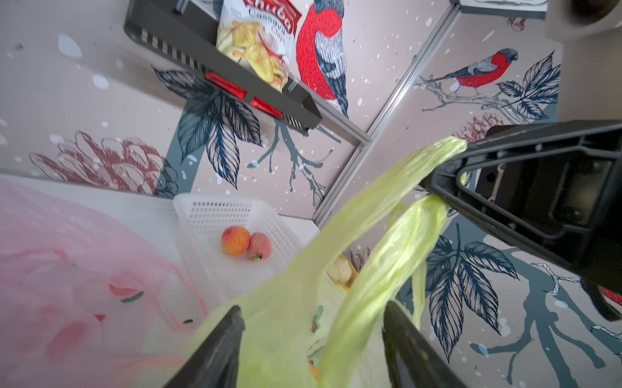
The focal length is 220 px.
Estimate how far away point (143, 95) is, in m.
0.49
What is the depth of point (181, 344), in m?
0.34
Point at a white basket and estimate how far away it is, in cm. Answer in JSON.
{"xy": [221, 212], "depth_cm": 54.2}
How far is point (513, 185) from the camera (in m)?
0.12
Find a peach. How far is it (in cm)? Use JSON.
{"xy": [236, 236], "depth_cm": 51.0}
